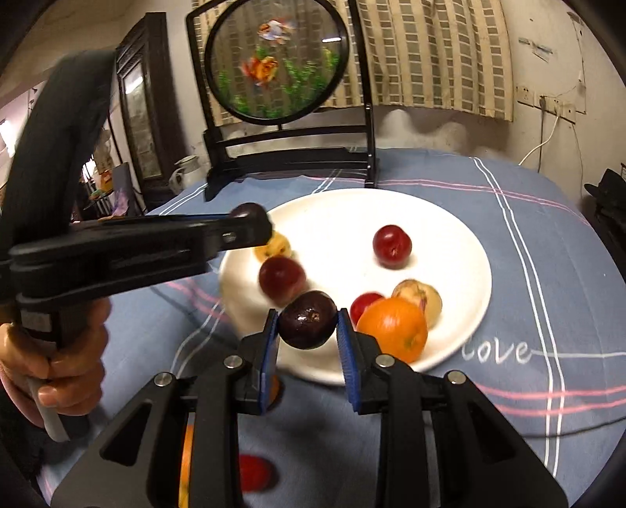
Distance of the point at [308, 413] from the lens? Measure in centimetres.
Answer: 13.5 cm or so.
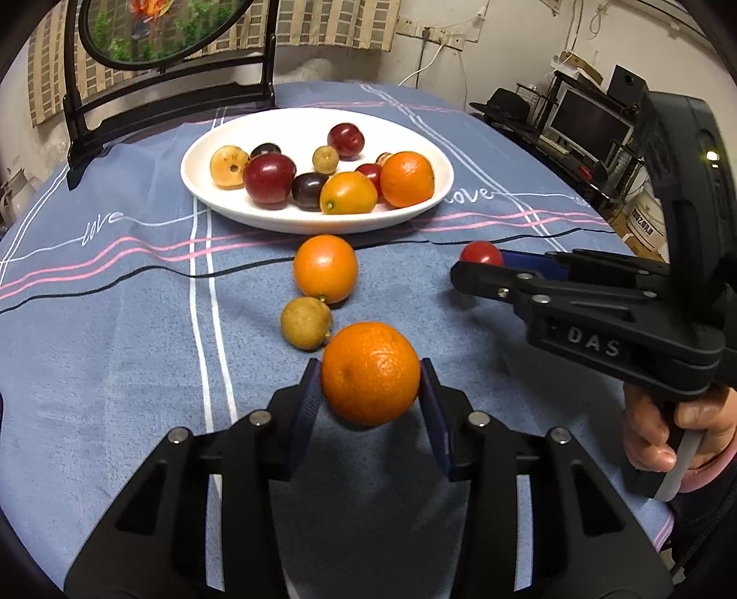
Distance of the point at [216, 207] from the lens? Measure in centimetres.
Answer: 15.8 cm or so.
